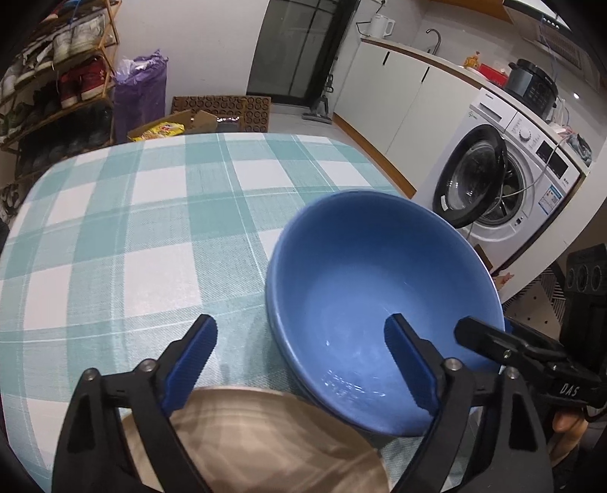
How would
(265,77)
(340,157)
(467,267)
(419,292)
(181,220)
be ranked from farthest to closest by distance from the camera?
(265,77) > (340,157) > (181,220) > (419,292) > (467,267)

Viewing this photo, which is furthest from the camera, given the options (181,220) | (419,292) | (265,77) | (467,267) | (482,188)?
(265,77)

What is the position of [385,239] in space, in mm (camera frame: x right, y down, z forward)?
(72, -10, 192)

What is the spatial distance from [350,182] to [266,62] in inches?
64.34

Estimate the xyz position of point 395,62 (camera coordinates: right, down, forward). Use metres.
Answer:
(0.633, -1.281, 1.087)

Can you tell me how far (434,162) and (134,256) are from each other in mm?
1375

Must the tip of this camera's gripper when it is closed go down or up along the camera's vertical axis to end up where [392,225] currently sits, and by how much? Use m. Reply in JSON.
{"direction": "up", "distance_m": 0.057}

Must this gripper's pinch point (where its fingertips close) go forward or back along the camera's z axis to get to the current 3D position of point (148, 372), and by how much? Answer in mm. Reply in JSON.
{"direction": "back", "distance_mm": 71}

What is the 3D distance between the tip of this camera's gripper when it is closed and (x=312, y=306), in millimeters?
36

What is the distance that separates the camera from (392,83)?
118.0cm

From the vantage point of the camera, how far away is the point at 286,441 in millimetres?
124

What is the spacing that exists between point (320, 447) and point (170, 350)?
0.131 meters

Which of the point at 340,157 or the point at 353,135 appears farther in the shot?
the point at 353,135

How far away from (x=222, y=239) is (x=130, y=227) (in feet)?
0.371

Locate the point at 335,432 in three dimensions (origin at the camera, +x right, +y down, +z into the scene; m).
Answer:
(0.023, 0.128, 0.127)

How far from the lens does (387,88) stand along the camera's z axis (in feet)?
4.051

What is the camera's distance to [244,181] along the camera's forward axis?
0.306m

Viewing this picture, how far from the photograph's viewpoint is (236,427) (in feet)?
0.403

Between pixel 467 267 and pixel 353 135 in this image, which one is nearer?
pixel 467 267

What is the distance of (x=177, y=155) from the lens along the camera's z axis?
30.9 cm

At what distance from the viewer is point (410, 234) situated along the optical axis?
185 mm

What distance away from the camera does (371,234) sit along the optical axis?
0.620 feet

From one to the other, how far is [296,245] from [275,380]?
0.110 m

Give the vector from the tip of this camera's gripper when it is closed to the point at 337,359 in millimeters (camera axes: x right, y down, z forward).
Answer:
(26, 43, 24)

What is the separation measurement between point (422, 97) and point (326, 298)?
1453 millimetres

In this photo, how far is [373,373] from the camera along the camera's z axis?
0.152m

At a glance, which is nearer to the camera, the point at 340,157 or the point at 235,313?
the point at 235,313
